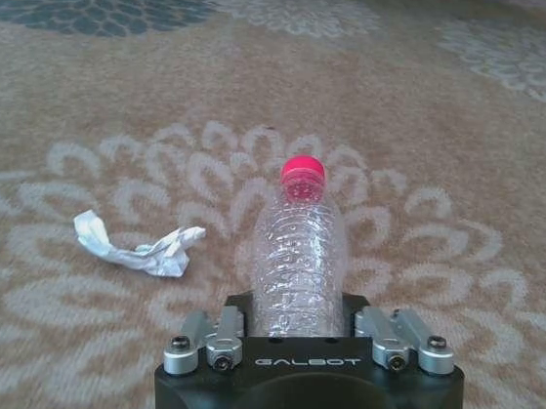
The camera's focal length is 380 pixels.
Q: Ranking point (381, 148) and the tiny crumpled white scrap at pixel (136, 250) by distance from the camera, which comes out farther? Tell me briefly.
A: Point (381, 148).
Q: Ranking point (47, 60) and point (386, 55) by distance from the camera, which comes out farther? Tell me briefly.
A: Point (386, 55).
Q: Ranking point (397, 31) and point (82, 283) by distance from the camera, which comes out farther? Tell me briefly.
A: Point (397, 31).
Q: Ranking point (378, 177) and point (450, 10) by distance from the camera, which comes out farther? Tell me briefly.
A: Point (450, 10).
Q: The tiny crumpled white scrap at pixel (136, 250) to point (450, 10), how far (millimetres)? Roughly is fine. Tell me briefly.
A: That's roughly 906 mm.
